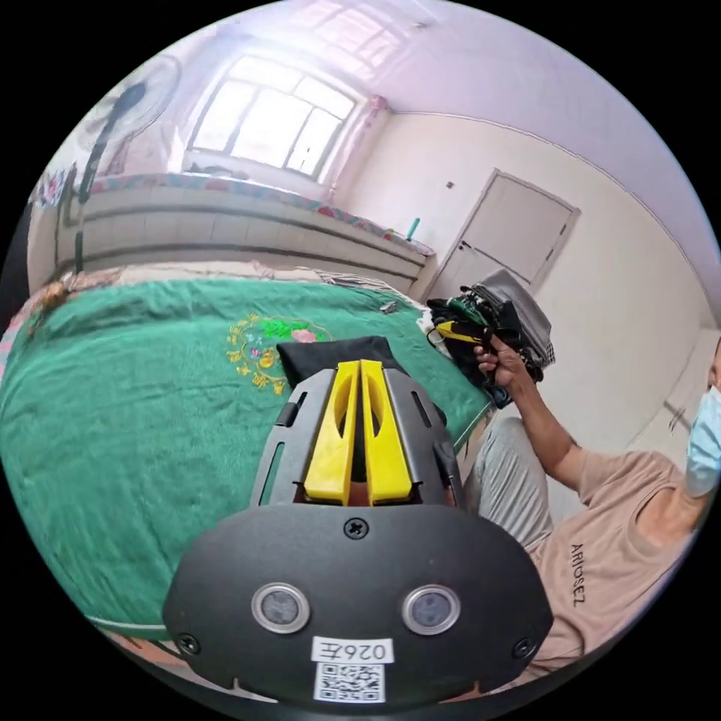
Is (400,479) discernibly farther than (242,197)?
No

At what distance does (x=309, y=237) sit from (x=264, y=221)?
370mm

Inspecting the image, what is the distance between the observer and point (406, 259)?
2218 millimetres

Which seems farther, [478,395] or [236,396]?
[478,395]

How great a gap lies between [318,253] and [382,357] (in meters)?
1.38

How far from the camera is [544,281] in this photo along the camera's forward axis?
167.0 cm

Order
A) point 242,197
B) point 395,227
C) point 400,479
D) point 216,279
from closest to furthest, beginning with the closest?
point 400,479
point 216,279
point 242,197
point 395,227

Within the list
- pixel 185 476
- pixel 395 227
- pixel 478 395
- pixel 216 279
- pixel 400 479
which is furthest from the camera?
pixel 395 227

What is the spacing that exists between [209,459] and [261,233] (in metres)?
1.44

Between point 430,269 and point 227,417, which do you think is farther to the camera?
point 430,269

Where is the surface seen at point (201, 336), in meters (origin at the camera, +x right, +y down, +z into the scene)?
(-0.348, -0.064, 0.378)

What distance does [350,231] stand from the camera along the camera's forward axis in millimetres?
1548

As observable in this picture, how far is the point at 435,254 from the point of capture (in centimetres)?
236.0

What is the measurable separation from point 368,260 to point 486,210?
5.340ft

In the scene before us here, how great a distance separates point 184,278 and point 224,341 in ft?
1.22

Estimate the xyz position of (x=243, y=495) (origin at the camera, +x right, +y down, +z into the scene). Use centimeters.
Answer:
(-15.2, 16.5, 21.6)

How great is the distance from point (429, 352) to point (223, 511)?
739 millimetres

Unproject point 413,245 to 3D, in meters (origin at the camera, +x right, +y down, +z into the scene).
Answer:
(0.575, -1.352, 2.111)

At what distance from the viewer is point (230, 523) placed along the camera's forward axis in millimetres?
43

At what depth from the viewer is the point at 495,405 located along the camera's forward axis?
683 millimetres

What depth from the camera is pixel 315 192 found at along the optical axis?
8.792 ft

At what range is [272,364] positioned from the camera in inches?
16.49

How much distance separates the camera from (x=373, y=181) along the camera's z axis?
102.68 inches
